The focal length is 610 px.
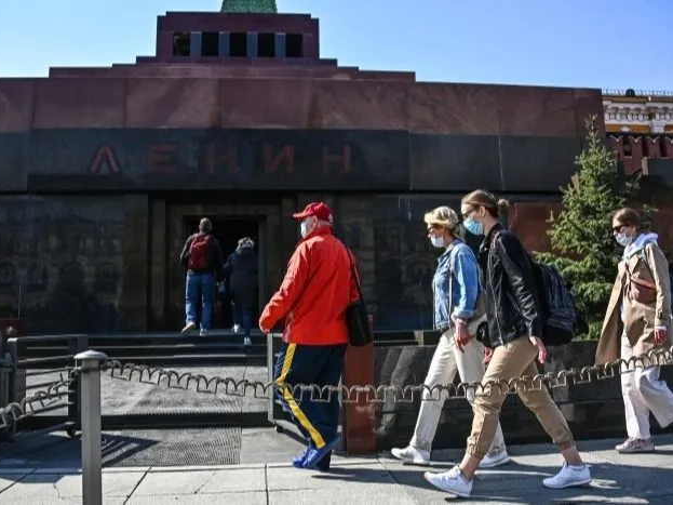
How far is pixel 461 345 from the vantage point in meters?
4.43

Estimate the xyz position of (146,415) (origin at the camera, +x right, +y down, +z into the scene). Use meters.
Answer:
(-1.93, 1.66, 6.27)

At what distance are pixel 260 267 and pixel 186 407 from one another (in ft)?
23.3

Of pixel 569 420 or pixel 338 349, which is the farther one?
pixel 569 420

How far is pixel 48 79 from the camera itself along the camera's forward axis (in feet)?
42.7

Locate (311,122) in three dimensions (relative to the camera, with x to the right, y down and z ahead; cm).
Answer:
(-54, -281, 1330)

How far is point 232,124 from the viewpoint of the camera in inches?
517

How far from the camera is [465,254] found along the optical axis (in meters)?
4.58

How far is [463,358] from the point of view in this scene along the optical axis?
4535 millimetres

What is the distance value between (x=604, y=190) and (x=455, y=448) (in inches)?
207

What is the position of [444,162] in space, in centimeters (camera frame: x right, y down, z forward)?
(235, -195, 1331)

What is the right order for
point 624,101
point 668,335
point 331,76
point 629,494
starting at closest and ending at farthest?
point 629,494
point 668,335
point 331,76
point 624,101

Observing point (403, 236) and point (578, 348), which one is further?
point (403, 236)

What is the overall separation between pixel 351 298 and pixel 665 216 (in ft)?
32.5

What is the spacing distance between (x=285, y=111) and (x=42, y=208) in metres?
5.40

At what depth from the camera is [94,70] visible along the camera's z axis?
15.4 m

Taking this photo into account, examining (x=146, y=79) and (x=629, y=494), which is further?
(x=146, y=79)

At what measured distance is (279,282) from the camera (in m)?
13.3

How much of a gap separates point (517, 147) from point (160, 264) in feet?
26.9

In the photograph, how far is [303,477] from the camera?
4.42 metres

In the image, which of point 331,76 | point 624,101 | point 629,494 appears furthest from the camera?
point 624,101

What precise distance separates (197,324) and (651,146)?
11285mm

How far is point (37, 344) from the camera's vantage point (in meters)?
10.1
